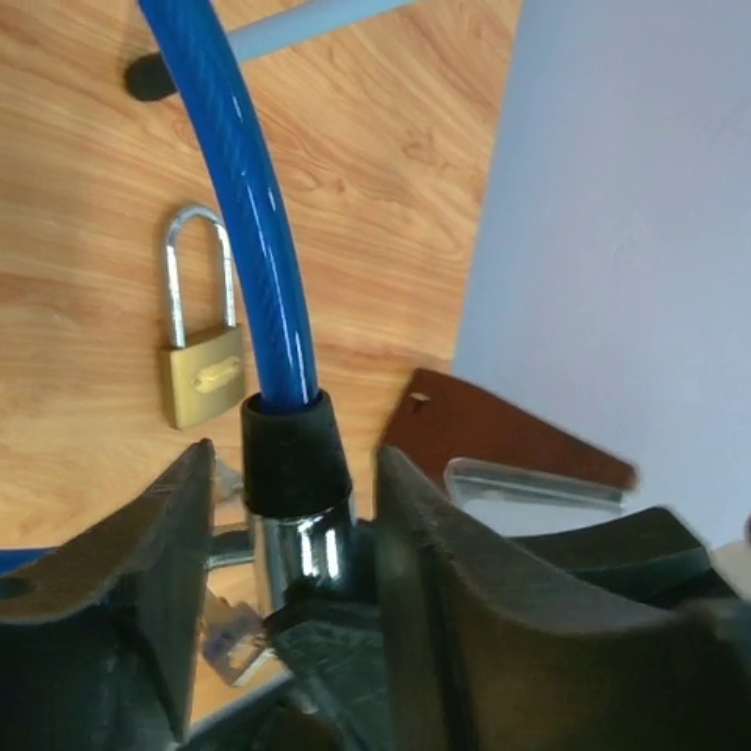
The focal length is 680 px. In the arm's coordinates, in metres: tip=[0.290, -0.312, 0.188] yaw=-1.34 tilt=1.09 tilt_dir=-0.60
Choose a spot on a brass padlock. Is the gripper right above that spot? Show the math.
Brass padlock: pixel (201, 376)
Spot straight below the gripper: (293, 460)
Error right in the picture ≈ 0.146 m, ignoring height (the point only appears left of the landing spot because of the viewpoint)
Error up in the picture ≈ -0.035 m, ignoring height (the point only appears above the landing spot because of the viewpoint)
Picture right, in the arm's axes = (cos(yaw), sin(yaw)) = (cos(-1.34), sin(-1.34)) = (0.229, -0.973)
Picture up, in the arm's axes = (-sin(yaw), cos(yaw)) = (0.973, 0.229)
Move = error right × picture right + error up × picture up = 0.146 × (0.229, -0.973) + (-0.035) × (0.973, 0.229) = (-0.001, -0.150) m
Goal = tip + move = (0.290, -0.312) + (-0.001, -0.150) = (0.289, -0.462) m
Distance to move = √((-0.001)² + (-0.150)²) = 0.150 m
Lined up (within 0.02 m)? 0.150 ≥ 0.02, so no
